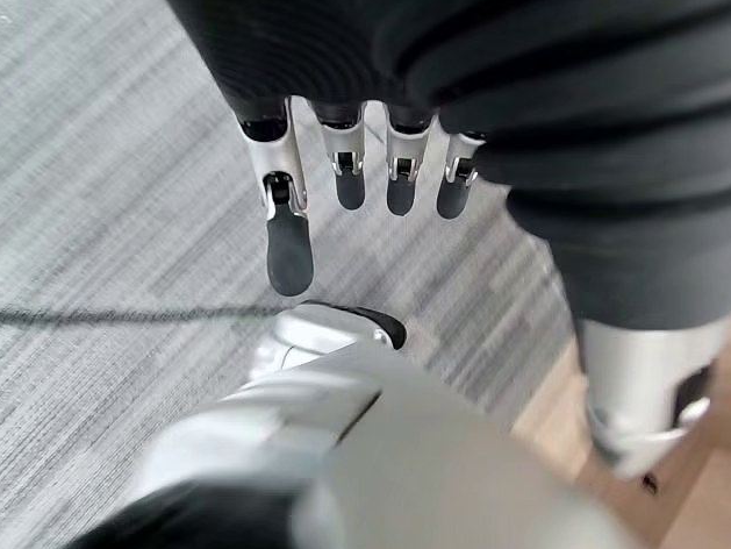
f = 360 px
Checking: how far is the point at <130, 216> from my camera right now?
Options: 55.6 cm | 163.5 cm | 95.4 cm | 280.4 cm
55.6 cm
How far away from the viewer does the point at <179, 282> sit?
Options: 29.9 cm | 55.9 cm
55.9 cm
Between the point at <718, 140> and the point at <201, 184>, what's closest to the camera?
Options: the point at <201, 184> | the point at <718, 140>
the point at <718, 140>
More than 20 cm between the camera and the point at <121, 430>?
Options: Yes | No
Yes
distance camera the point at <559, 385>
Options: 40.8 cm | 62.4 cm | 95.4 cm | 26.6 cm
62.4 cm
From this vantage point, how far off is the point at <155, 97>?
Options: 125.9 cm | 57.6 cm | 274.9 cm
57.6 cm
